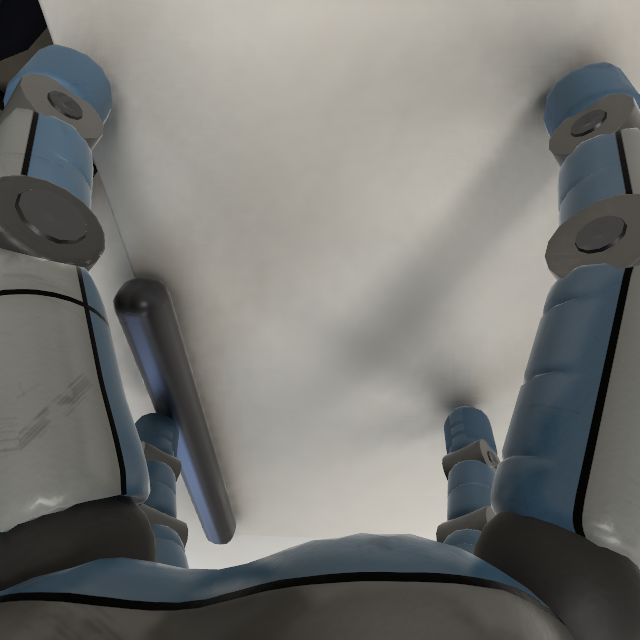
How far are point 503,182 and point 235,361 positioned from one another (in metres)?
0.10

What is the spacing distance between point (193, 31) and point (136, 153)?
3.1 cm

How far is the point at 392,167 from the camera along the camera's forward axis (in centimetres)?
10.9

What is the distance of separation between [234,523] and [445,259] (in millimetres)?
175

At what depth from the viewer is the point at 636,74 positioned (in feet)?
0.31

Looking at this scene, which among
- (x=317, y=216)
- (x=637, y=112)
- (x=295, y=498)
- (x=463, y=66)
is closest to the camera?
(x=637, y=112)

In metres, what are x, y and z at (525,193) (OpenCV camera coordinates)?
(0.051, -0.031, 0.111)

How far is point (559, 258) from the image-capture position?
0.205ft

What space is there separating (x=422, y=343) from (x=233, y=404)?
75mm

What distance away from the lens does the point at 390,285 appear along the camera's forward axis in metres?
0.13

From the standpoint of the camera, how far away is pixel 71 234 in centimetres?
6.0

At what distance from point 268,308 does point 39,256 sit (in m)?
0.09

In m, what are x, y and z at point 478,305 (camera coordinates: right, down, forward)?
(0.047, -0.004, 0.135)

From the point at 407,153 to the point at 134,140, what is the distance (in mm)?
65

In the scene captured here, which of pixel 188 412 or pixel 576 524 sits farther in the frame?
pixel 188 412

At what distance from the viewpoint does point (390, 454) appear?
0.19m

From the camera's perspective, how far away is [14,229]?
2.15 inches

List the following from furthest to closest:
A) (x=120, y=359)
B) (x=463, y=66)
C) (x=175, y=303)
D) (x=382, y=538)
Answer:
(x=120, y=359) → (x=175, y=303) → (x=463, y=66) → (x=382, y=538)

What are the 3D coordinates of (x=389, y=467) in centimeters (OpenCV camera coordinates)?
(3.0, 6.4, 19.5)

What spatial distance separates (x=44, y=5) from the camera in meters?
0.09

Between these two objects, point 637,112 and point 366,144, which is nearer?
point 637,112

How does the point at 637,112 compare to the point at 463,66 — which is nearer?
the point at 637,112

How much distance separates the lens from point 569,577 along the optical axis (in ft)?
0.13
